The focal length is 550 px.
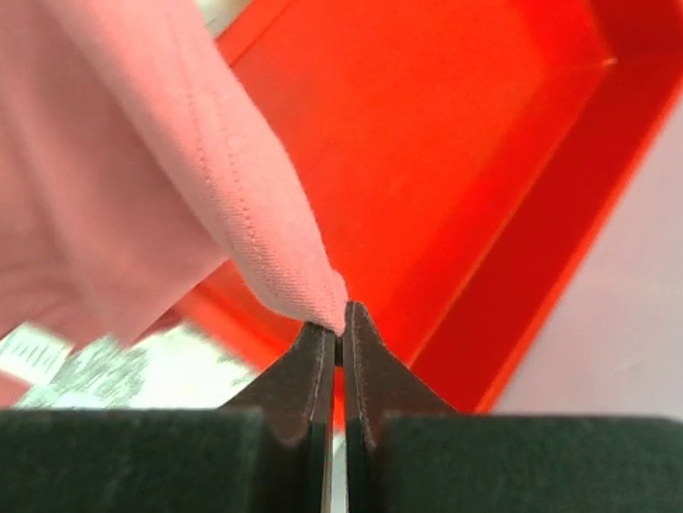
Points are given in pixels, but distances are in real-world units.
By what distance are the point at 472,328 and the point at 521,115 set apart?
18.6 centimetres

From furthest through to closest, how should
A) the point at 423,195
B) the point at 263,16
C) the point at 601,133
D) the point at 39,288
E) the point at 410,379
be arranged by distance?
1. the point at 601,133
2. the point at 423,195
3. the point at 39,288
4. the point at 263,16
5. the point at 410,379

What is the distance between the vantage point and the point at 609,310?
387mm

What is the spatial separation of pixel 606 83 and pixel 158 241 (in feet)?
1.45

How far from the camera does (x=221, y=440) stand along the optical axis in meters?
0.03

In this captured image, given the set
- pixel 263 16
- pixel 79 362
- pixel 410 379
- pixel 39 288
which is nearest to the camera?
pixel 410 379

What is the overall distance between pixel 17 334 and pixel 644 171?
0.46 metres

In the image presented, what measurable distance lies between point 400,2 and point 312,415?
0.37 m

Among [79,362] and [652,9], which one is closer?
[79,362]

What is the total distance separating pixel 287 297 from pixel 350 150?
25.7 cm

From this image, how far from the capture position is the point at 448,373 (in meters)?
0.41

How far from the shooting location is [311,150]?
1.191 ft

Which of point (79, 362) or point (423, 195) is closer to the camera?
point (79, 362)

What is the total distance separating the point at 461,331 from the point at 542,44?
0.833ft

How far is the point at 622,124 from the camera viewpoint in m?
0.46

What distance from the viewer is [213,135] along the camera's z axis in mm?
145

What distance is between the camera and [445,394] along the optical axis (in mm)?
403

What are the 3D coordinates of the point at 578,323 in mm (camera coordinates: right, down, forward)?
(172, 48, 397)

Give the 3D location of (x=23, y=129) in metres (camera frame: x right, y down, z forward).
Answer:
(-0.138, -0.055, 0.236)

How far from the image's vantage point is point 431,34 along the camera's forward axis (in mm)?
401

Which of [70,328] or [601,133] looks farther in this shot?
[601,133]

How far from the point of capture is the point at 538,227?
1.472 feet

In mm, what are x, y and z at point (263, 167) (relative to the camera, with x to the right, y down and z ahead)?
(-20, -23, 145)
